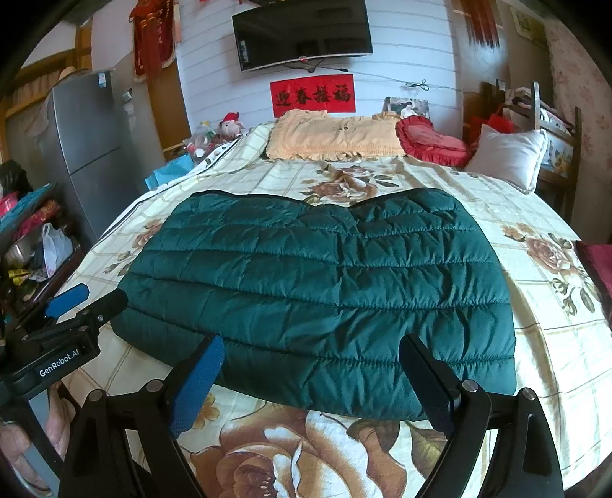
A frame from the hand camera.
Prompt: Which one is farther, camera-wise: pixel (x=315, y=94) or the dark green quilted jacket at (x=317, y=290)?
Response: pixel (x=315, y=94)

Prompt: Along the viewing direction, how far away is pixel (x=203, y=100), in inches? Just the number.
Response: 45.2

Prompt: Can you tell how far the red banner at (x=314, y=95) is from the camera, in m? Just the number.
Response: 1.081

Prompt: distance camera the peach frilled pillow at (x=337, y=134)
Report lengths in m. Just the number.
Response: 0.966

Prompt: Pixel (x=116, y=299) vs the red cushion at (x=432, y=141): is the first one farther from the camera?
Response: no

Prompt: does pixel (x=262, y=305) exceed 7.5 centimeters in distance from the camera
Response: yes

